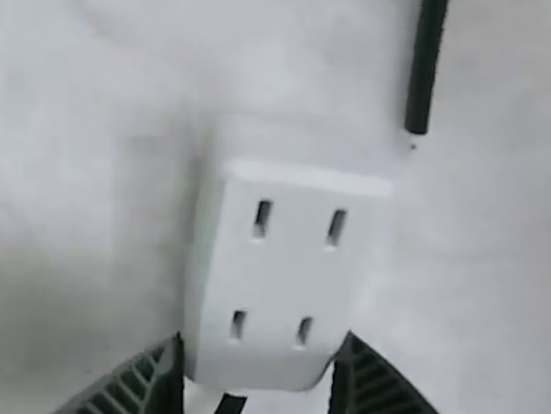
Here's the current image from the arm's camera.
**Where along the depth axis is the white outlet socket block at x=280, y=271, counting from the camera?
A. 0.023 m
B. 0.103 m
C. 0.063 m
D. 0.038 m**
B. 0.103 m

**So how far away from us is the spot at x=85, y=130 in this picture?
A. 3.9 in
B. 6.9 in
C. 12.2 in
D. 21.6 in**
A. 3.9 in

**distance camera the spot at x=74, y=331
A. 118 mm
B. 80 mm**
A. 118 mm

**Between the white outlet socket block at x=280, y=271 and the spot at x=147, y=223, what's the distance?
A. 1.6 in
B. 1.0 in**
B. 1.0 in

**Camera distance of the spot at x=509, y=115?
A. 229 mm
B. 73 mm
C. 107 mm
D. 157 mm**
C. 107 mm

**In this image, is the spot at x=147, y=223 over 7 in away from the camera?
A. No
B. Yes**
A. No

